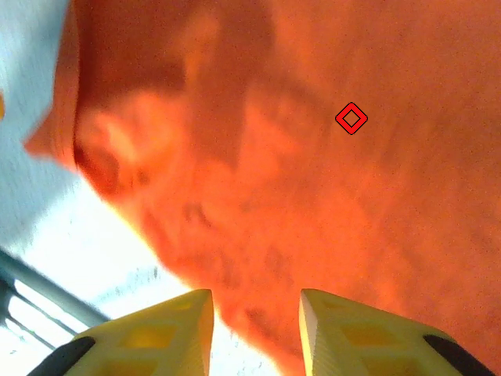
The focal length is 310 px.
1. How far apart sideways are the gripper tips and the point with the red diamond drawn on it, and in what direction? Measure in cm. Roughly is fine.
right: 6 centimetres
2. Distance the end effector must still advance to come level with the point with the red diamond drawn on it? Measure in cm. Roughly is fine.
13 centimetres
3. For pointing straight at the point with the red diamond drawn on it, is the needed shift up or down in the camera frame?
up
